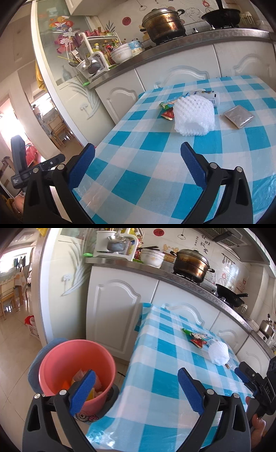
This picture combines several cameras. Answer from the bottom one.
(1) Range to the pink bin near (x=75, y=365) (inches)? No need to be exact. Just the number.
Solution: 14
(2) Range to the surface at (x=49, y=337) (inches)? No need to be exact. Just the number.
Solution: 17
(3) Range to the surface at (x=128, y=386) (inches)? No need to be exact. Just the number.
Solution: 6
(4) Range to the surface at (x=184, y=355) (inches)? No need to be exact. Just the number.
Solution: 11
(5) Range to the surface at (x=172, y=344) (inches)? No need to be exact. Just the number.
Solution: 12
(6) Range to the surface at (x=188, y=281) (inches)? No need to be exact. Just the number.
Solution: 17
